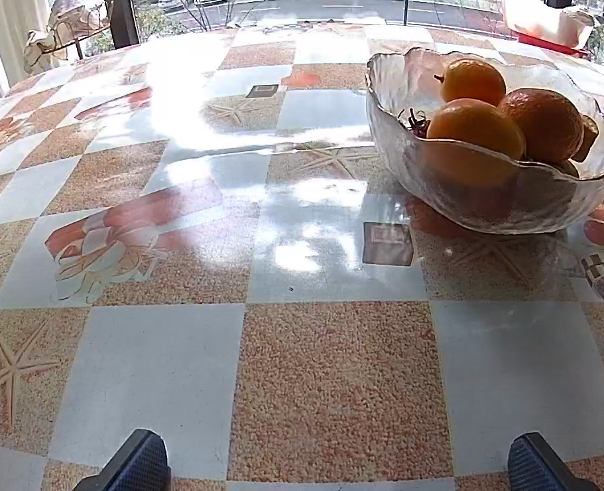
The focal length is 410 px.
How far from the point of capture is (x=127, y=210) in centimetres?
19.3

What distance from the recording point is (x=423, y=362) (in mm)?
124

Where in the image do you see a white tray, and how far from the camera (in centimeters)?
(543,22), 106.6 centimeters

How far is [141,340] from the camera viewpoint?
0.449 feet

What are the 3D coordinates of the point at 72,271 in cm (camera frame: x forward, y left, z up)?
(16.6, 10.5, -0.8)

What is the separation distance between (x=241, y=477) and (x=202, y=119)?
8.70 inches

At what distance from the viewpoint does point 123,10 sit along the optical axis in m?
1.32

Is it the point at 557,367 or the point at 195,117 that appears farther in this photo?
the point at 195,117

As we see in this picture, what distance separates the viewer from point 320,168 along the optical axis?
0.20 meters

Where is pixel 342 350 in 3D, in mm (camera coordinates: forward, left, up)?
(130, -13, -34)

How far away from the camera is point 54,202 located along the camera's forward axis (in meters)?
0.21

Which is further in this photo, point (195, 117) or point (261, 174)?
point (195, 117)

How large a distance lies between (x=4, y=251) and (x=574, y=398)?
0.27m

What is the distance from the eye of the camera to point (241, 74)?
314 millimetres

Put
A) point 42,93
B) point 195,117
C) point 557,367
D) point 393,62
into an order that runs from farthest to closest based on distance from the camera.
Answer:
point 42,93 > point 195,117 > point 393,62 > point 557,367

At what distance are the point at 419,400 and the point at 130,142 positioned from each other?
230mm

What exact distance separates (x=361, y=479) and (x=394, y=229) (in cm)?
10.3

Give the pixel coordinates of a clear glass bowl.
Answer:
(504, 194)

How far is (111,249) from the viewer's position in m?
0.17
